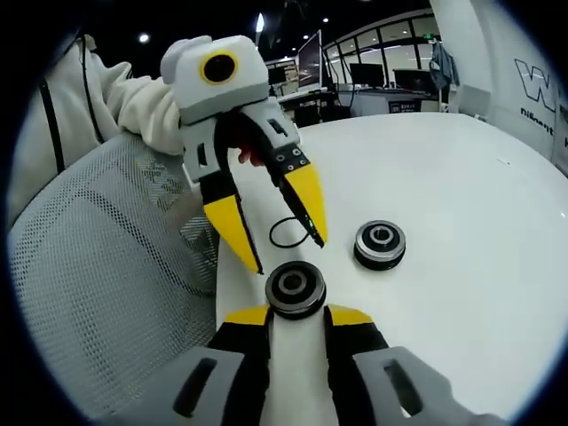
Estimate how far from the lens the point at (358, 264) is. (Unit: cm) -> 14.2 cm
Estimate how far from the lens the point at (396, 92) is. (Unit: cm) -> 154.8 cm
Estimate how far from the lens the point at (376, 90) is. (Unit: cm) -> 173.6 cm
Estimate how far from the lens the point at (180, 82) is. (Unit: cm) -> 9.2 cm
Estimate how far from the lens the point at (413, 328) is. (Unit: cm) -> 8.9 cm
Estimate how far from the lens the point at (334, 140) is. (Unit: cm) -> 38.9 cm
